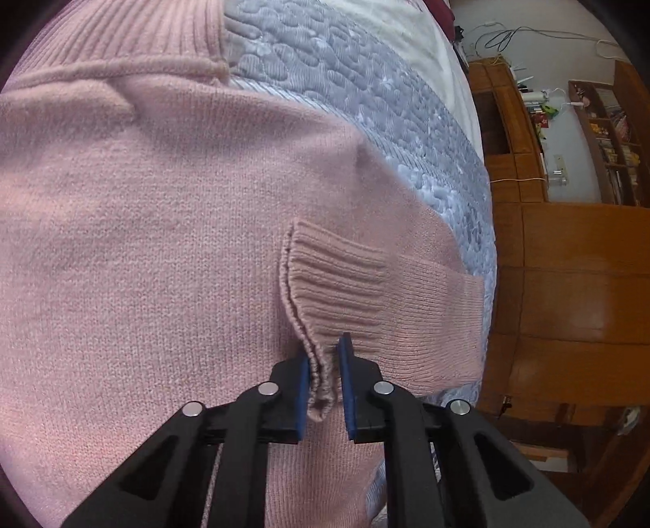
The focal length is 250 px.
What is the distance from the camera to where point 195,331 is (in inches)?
3.56

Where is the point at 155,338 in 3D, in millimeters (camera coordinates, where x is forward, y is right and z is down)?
(80, -68, 25)

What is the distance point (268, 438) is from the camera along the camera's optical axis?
6.3 cm

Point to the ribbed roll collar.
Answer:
(121, 36)

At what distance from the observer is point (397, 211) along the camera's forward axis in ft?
0.586

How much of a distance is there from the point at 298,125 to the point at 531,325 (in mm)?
1518

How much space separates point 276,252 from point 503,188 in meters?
1.565

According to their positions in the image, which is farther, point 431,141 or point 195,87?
point 431,141

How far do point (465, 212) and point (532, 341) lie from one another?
1282 mm

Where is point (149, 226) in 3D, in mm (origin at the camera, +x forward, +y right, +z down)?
(81, -71, -20)

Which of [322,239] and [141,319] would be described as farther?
[322,239]

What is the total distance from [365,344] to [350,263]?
0.049 m

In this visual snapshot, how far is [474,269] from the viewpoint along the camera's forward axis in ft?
1.110

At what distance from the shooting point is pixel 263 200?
111 millimetres

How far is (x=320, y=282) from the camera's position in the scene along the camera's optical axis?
0.123m

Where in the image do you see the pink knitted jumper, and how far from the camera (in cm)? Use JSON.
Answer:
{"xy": [162, 252], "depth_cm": 8.4}

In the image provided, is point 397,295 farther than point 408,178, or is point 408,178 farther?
point 408,178

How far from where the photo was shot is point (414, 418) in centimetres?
6.2

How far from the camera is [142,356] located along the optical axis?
0.250 feet
